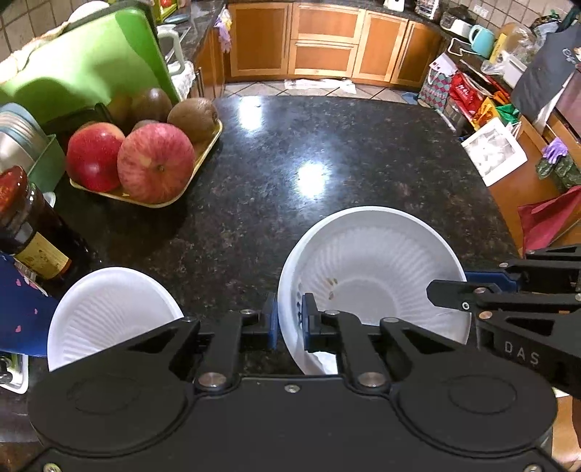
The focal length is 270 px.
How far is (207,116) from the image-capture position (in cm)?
28.1

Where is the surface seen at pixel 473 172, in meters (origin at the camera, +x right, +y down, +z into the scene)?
(0.269, -0.096, 0.331)

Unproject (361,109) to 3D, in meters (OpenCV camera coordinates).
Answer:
(0.105, -0.196, 0.374)

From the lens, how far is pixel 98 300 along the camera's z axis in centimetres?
16.5

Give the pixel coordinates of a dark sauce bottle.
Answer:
[33, 232]

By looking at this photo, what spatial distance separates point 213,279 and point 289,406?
19.1cm

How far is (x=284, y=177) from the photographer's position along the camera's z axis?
29.2 centimetres

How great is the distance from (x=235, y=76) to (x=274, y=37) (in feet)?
1.669

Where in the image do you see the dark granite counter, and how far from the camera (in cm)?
(309,153), 31.4 cm

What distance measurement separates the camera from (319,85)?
214.8 centimetres

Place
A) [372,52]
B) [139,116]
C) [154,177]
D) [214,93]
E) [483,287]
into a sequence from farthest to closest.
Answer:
[372,52]
[214,93]
[139,116]
[154,177]
[483,287]

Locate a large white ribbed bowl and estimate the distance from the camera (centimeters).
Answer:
[374,276], 19.8 centimeters

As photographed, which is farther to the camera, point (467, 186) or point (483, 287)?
point (467, 186)

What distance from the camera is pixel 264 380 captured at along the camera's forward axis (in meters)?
0.060

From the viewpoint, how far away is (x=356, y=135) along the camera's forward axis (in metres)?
0.338

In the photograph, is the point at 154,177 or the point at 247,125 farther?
the point at 247,125

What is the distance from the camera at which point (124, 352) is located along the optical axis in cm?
6.3

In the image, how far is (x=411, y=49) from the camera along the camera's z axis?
1.837 meters

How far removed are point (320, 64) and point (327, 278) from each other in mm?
2403

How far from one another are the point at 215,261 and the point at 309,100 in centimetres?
28.4

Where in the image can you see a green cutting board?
(80, 62)
